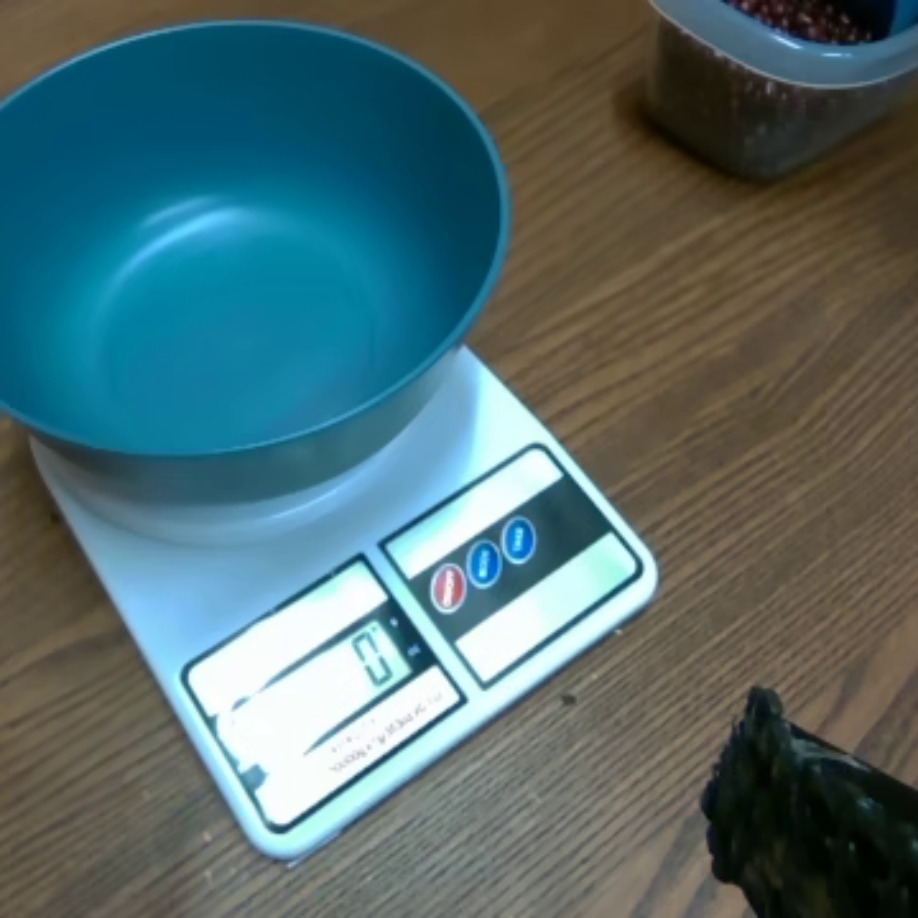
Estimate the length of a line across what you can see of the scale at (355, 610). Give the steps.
Actual size ~ 15.1 cm
Edge pixels: (148, 661), (546, 432)
Size in pixels = sqrt((546 - 148)**2 + (661 - 432)**2) = 459 px
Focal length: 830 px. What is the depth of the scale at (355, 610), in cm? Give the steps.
Depth = focal length * actual size / size in pixels = 830 * 15.1 / 459 = 27.3 cm
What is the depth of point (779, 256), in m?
0.351
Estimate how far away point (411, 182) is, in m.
0.278
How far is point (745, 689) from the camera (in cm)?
26.0
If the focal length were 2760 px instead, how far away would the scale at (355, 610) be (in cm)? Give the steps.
Depth = focal length * actual size / size in pixels = 2760 * 15.1 / 459 = 90.8 cm
